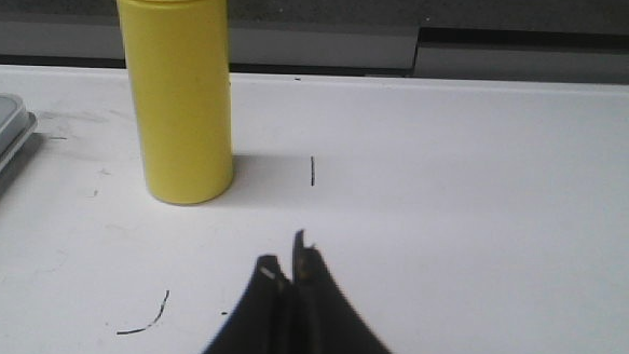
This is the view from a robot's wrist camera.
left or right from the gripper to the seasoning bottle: left
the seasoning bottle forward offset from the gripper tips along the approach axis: 20.4 cm
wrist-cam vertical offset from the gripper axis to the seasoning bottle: up by 0.9 cm
